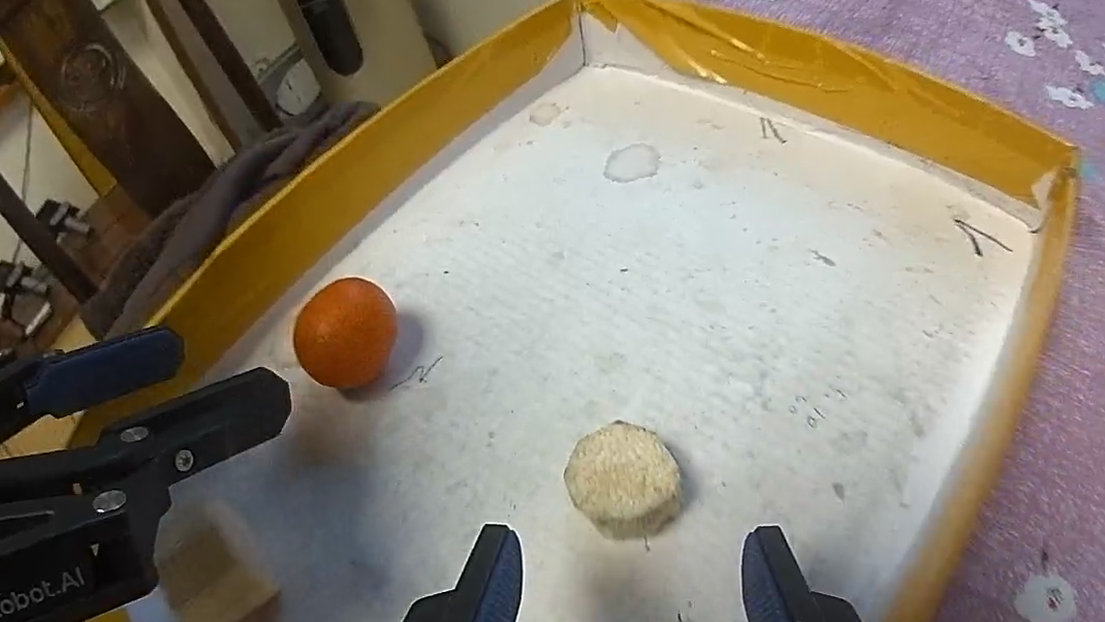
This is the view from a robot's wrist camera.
How far off is the round slice from whoever took this picture, in centimetres? Roughly is fine. Answer: 15 centimeters
I'd like to know the width of the round slice. (Unit: centimetres) Roughly is fine. Answer: 3 centimeters
